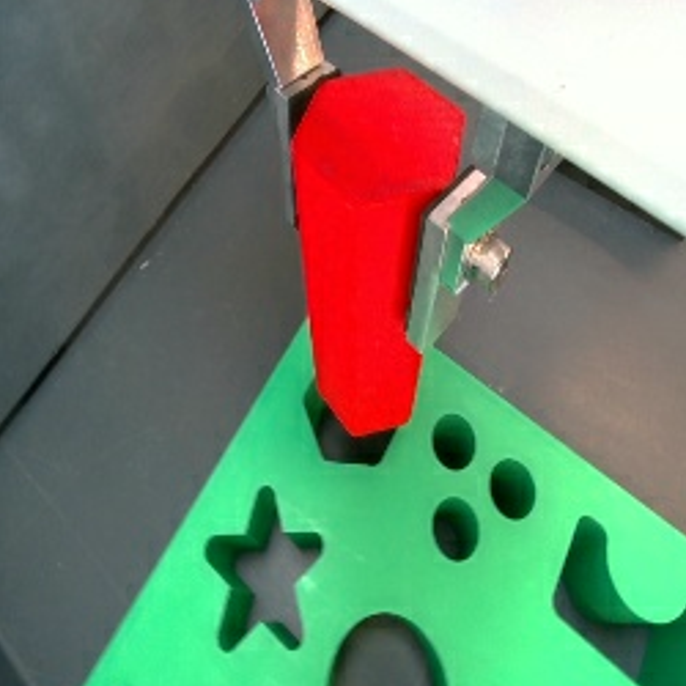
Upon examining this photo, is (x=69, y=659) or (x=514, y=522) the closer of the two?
(x=514, y=522)

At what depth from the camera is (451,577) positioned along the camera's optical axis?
0.194m

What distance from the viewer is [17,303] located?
0.277 m

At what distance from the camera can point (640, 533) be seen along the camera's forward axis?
0.197 meters

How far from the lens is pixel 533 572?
0.634 ft

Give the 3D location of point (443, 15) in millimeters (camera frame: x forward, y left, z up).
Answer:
(76, -18, 44)

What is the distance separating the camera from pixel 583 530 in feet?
0.695

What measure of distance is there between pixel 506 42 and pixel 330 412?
215 millimetres

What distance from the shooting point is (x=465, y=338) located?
28.8 cm

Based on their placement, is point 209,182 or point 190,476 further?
point 209,182

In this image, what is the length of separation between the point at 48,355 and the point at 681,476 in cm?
40.6

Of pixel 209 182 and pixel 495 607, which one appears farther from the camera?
pixel 209 182

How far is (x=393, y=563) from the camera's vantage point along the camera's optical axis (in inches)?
7.75

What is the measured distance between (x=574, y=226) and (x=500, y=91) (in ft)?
0.925

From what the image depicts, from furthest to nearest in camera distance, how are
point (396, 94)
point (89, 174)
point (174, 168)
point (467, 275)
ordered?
point (174, 168), point (89, 174), point (396, 94), point (467, 275)

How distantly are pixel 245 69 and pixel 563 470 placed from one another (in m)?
0.323

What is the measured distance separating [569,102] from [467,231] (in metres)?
0.038

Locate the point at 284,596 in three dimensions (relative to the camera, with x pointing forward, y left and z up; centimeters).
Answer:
(23.7, 3.3, -10.6)

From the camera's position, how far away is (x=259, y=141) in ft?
1.169

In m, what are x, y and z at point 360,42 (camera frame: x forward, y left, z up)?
(0.390, -0.016, 0.205)

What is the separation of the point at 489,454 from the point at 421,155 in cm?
13.4

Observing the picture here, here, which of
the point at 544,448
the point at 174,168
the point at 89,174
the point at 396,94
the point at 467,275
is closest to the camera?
the point at 467,275

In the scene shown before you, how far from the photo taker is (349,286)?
12.7 cm
